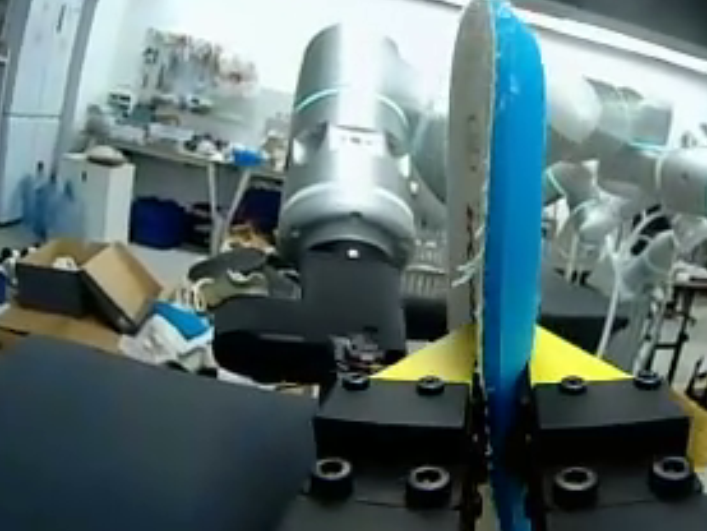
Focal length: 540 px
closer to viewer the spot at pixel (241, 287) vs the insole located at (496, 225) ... the insole located at (496, 225)
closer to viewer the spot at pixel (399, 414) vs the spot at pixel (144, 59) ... the spot at pixel (399, 414)
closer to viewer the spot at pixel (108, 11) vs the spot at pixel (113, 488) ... the spot at pixel (113, 488)
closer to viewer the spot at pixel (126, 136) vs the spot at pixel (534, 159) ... the spot at pixel (534, 159)
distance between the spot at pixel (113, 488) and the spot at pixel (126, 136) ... 4324 mm
